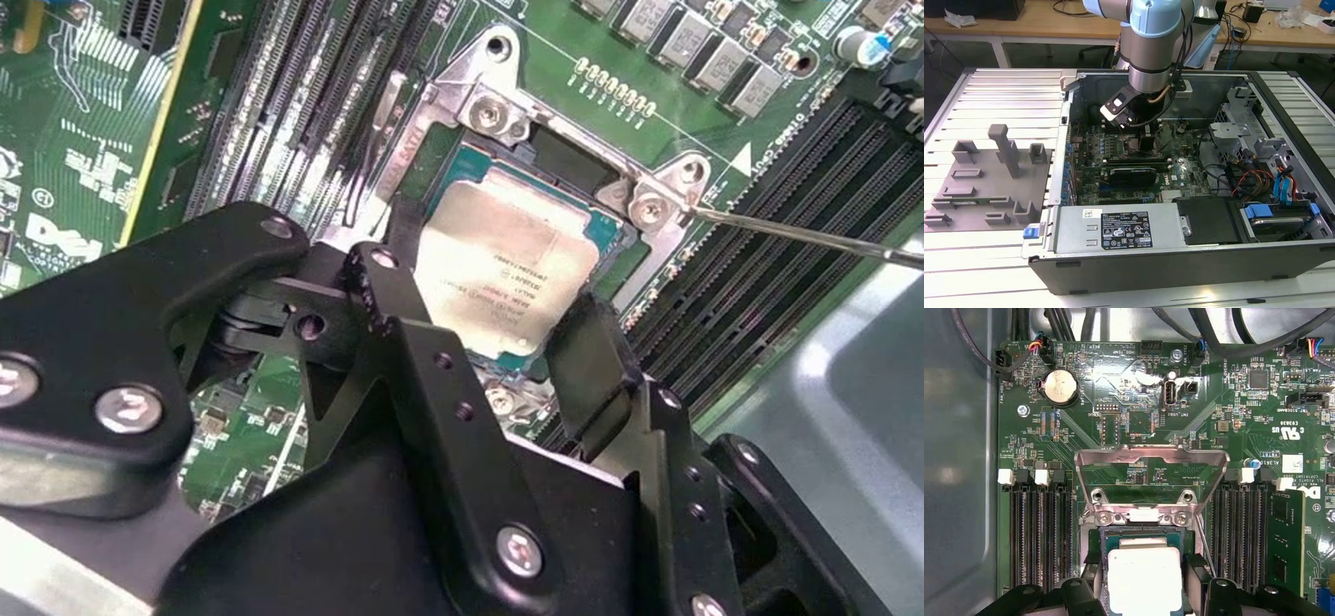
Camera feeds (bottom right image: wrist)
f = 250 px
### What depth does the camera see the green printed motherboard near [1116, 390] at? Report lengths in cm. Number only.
15.9

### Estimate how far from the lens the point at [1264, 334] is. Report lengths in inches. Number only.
6.8

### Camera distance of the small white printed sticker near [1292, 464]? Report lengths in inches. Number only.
6.3

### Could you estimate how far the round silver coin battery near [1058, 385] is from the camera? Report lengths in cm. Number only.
15.3

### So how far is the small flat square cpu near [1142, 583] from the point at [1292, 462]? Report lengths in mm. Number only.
120

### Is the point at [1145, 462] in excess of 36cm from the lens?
No

